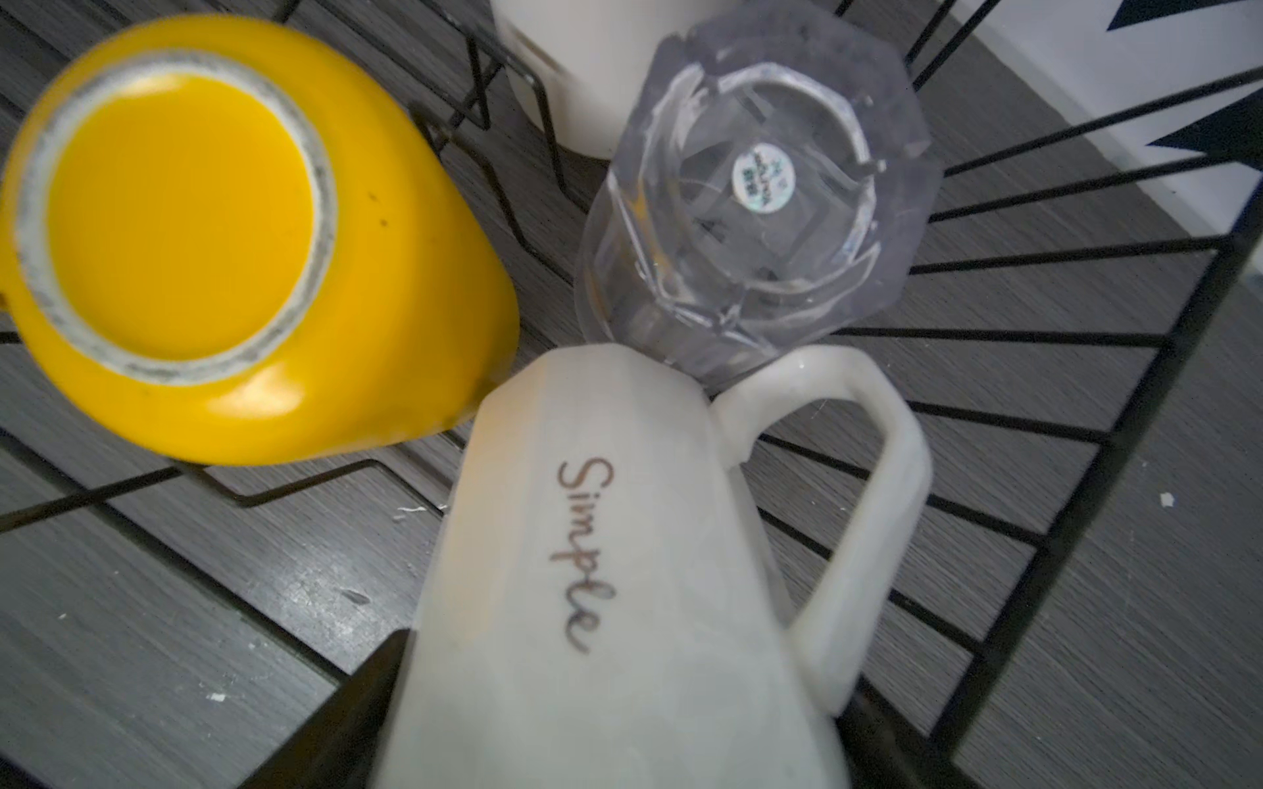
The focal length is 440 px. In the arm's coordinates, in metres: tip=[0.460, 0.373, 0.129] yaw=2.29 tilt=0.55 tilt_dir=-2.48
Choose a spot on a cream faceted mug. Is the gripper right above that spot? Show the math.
Cream faceted mug: at (602, 582)
Going straight down, the gripper lands at: (602, 538)
Error right in the image ~ -0.003 m
Error up in the image ~ 0.022 m, after correcting for the viewing angle (in raw pixels, the point is below the landing spot)
Image right, in the arm's axes = (cos(yaw), sin(yaw)) = (cos(2.29), sin(2.29)) = (-0.659, 0.752)
Image up, in the arm's axes = (-sin(yaw), cos(yaw)) = (-0.752, -0.659)
Move = error right * image right + error up * image up = -0.003 * (-0.659, 0.752) + 0.022 * (-0.752, -0.659) = (-0.015, -0.017) m
Goal = tip + move = (0.460, 0.373) + (-0.015, -0.017) = (0.445, 0.356) m
Length of the move = sqrt((-0.015)**2 + (-0.017)**2) = 0.023 m
Lined up (within 0.02 m)? 0.023 >= 0.02, so no
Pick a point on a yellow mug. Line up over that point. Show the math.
Yellow mug: at (204, 233)
Going straight down, the gripper lands at: (602, 538)
Error right in the image ~ -0.064 m
Error up in the image ~ 0.071 m
Image right, in the arm's axes = (cos(yaw), sin(yaw)) = (cos(2.29), sin(2.29)) = (-0.659, 0.752)
Image up, in the arm's axes = (-sin(yaw), cos(yaw)) = (-0.752, -0.659)
Move = error right * image right + error up * image up = -0.064 * (-0.659, 0.752) + 0.071 * (-0.752, -0.659) = (-0.011, -0.095) m
Goal = tip + move = (0.460, 0.373) + (-0.011, -0.095) = (0.449, 0.278) m
Length of the move = sqrt((-0.011)**2 + (-0.095)**2) = 0.096 m
Lined up already (within 0.02 m)? 0.096 >= 0.02, so no
